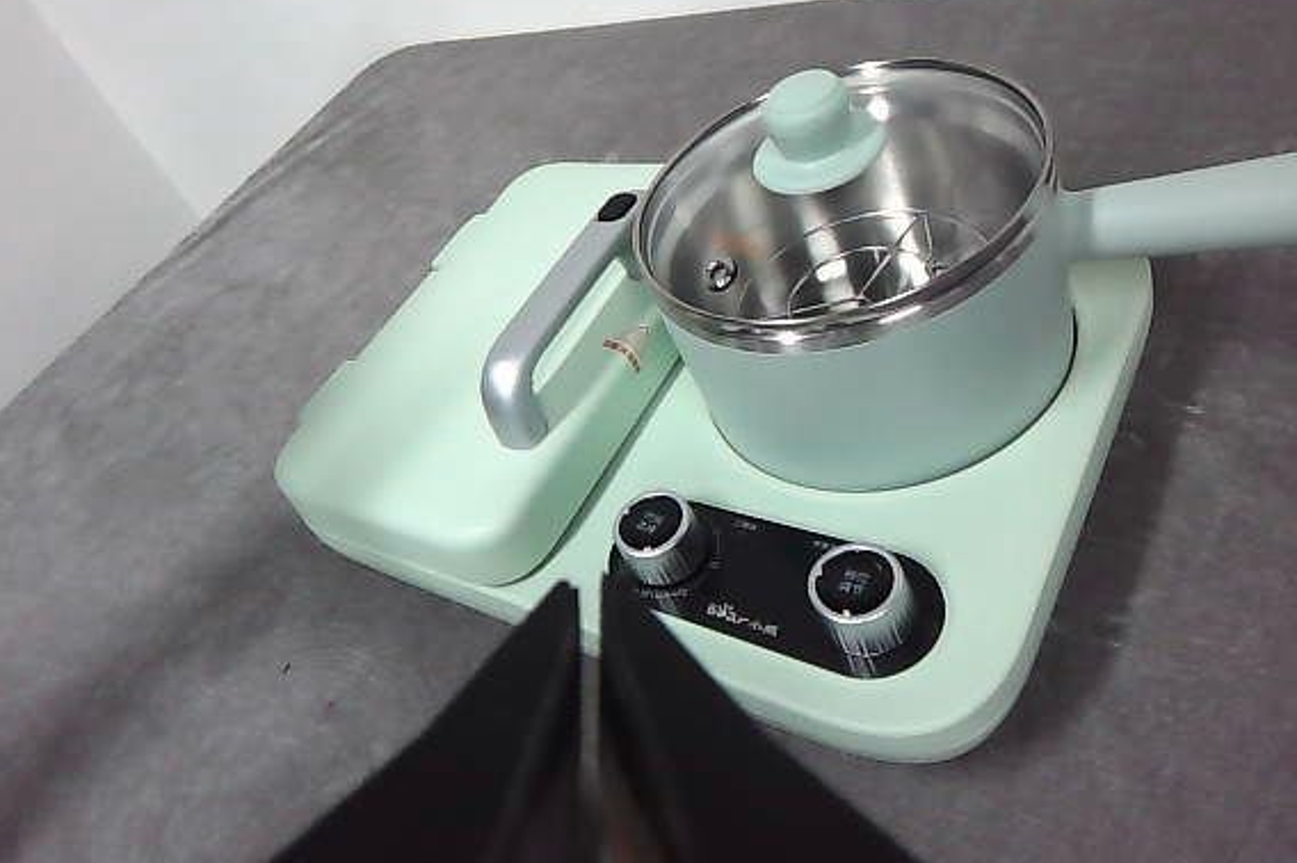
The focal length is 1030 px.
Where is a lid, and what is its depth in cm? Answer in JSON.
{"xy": [848, 204], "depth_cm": 38.4}
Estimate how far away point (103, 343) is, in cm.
87.5
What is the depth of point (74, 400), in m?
0.824
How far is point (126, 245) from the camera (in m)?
1.527
